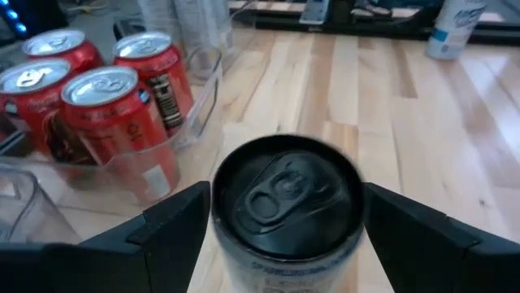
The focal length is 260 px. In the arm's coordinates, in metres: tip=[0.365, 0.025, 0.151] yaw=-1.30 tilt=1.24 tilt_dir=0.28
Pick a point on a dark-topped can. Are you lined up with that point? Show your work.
Dark-topped can: at (286, 199)
Where the gripper would land, going straight down: (286, 194)
Gap right in the picture: about -0.001 m
Gap up in the picture: about -0.010 m
Picture right, in the arm's axes = (cos(yaw), sin(yaw)) = (cos(-1.30), sin(-1.30)) = (0.267, -0.964)
Picture up, in the arm's axes = (-sin(yaw), cos(yaw)) = (0.964, 0.267)
Move = gap right * picture right + gap up * picture up = -0.001 * (0.267, -0.964) + (-0.010) * (0.964, 0.267) = (-0.010, -0.002) m
New position = tip + move = (0.365, 0.025) + (-0.010, -0.002) = (0.355, 0.023) m
Length of the move = sqrt((-0.010)^2 + (-0.002)^2) = 0.010 m
Lined up (within 0.02 m)? 0.010 < 0.02, so yes
